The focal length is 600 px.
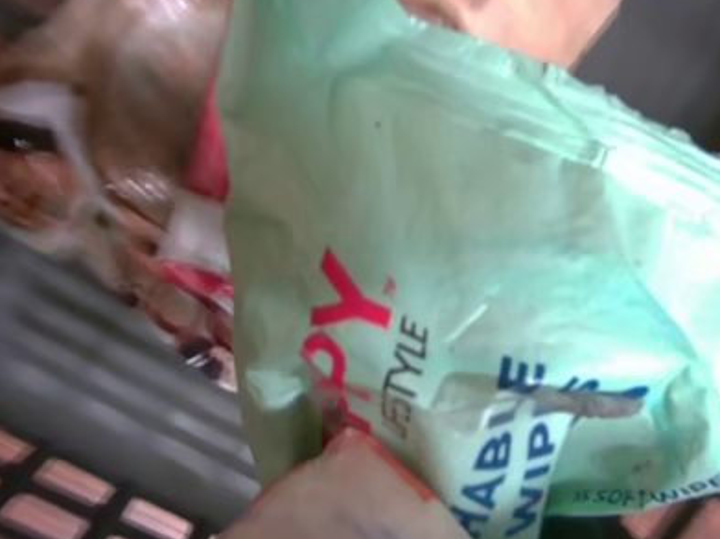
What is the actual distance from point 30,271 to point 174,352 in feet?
0.22

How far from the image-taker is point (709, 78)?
249 millimetres

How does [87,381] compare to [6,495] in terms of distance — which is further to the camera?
[87,381]

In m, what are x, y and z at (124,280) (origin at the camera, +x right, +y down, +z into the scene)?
(-0.089, 0.004, 0.236)

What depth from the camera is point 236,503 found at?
27.5 cm

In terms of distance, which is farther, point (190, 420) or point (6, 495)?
point (190, 420)

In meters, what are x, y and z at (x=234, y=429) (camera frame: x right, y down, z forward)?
(-0.056, 0.072, 0.273)

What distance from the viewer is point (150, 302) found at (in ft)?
0.78

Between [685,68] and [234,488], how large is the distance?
0.900ft

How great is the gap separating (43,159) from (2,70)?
3.1 cm

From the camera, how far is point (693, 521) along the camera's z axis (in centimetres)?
15.4

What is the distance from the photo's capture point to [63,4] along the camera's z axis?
216 mm

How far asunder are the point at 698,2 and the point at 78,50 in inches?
9.83

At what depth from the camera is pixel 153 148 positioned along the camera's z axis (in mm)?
229

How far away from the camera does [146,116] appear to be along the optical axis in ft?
0.76

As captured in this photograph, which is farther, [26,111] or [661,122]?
[661,122]

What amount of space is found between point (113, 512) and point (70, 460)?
0.03 metres

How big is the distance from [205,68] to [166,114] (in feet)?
0.08

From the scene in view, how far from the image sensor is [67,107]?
228 mm

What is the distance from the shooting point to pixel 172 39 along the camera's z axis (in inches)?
9.30

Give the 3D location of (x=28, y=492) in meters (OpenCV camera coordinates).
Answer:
(-0.123, 0.084, 0.231)
